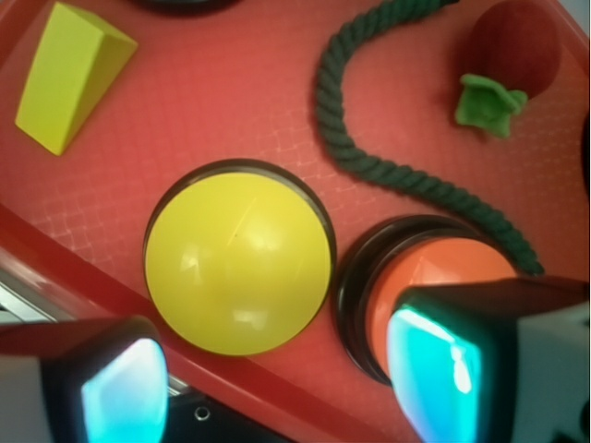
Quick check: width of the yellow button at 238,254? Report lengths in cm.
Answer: 7.0 cm
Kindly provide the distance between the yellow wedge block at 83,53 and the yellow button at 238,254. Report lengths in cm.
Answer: 10.4 cm
